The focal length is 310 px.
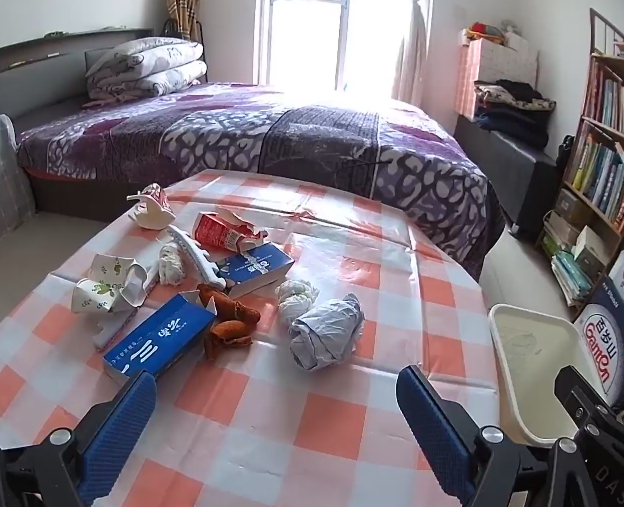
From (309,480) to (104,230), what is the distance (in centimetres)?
48.3

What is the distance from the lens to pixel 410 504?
0.180m

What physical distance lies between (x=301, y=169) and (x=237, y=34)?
2463 millimetres

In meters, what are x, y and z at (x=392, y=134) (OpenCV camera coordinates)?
(0.227, -0.330, 0.792)

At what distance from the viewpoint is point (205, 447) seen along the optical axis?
0.669ft

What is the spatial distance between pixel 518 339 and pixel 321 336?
1.250ft

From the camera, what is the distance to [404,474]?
0.668ft

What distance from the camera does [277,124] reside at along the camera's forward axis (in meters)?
0.721

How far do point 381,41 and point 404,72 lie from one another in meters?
0.381

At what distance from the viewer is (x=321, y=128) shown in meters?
0.722

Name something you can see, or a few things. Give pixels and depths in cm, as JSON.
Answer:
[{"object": "purple cover", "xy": [263, 132], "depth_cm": 69.2}, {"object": "blue carton", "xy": [158, 339], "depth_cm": 24.7}, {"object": "crumpled grey-white paper ball", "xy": [326, 332], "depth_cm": 27.1}, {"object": "checked tablecloth", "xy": [293, 437], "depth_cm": 22.5}, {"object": "red crushed carton", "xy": [223, 230], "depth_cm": 40.1}]

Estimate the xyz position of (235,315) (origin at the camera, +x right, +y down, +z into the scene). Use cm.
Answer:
(-7.9, 6.4, 31.1)

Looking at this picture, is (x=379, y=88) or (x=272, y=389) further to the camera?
(x=379, y=88)

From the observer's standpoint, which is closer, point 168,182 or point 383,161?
point 383,161

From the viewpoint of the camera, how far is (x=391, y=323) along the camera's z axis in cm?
34.9

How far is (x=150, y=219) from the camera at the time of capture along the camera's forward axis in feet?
1.452

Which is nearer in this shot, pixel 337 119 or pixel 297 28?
pixel 337 119

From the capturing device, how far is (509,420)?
0.831 feet
